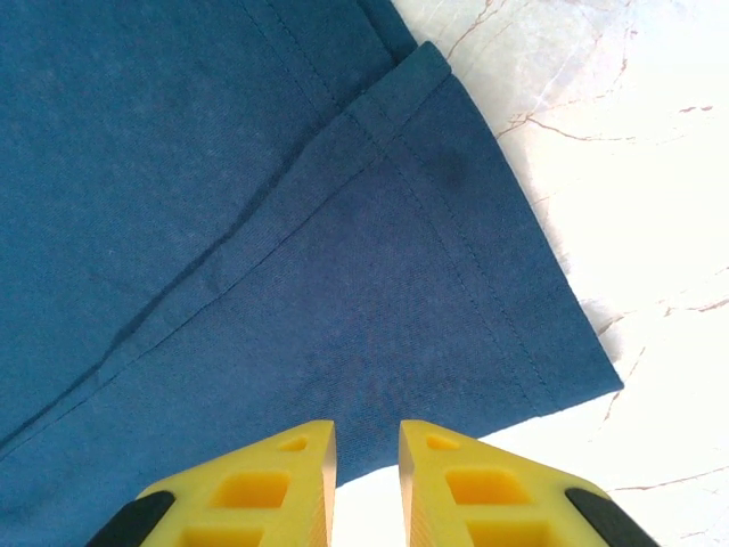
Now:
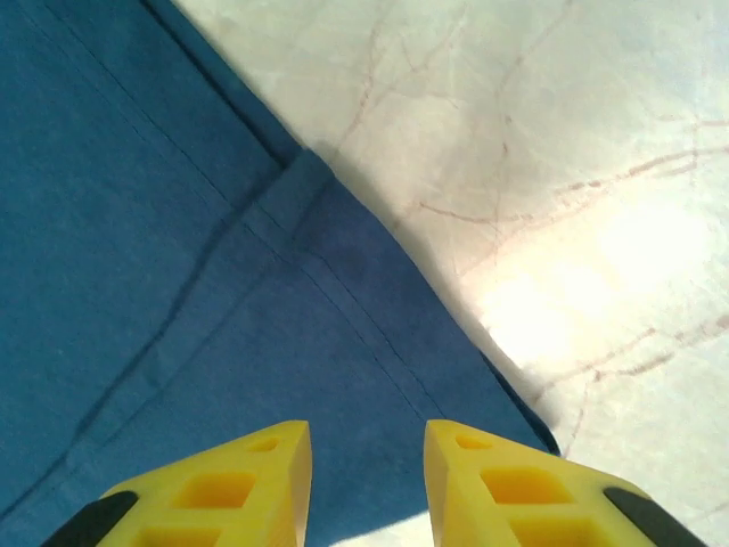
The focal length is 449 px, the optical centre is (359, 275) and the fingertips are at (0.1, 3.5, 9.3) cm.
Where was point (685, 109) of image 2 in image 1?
out of view
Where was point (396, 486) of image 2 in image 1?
[457, 407]
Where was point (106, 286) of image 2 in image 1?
[175, 181]
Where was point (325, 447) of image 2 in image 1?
[384, 366]
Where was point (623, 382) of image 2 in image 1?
[691, 318]
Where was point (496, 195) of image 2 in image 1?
[604, 113]
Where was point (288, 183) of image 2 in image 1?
[405, 73]
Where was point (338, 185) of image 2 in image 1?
[455, 81]
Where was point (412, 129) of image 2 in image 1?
[534, 35]
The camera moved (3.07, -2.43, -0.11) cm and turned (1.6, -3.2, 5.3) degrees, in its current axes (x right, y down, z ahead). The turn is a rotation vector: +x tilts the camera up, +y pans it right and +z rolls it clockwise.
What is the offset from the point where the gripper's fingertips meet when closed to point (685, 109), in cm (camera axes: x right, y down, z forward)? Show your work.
In image 1: out of view, so can't triangulate
Depth ≈ 9.6 cm
Right of the camera = (x - centre x) · depth / focal length = (685 - 359) · 9.6 / 449 = 7.0 cm
Down from the camera = (y - centre y) · depth / focal length = (109 - 275) · 9.6 / 449 = -3.5 cm
Offset = (right, down, depth) - fingertips = (7.0, -3.5, 9.6) - (0.1, 3.5, 9.3) = (6.9, -7.0, 0.3) cm
Is that point where the fingertips would close? no
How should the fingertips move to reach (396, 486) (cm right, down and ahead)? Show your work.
In image 1: (457, 407)
Lens distortion: small
Without the rotation = (457, 407) rotated by (-1.6, 3.2, -5.3) degrees = (497, 412)
Parallax in x = 497 - 396 = 101 px
Pixels from centre = 497 - 359 = 138 px
Depth = (focal length · move right - pixels from centre · move ahead) / parallax = (449 · 3.07 - 138 · (-0.11)) / 101 = (1378.43 - (-15.18)) / 101 = 1393.61 / 101 = 13.8 cm
Right of the camera = (x - centre x) · depth / focal length = (396 - 359) · 13.8 / 449 = 1.1 cm
Down from the camera = (y - centre y) · depth / focal length = (486 - 275) · 13.8 / 449 = 6.5 cm
Offset = (right, down, depth) - fingertips = (1.1, 6.5, 13.8) - (0.1, 3.5, 9.3) = (1.0, 3.0, 4.5) cm
Is that point where the fingertips would close? no
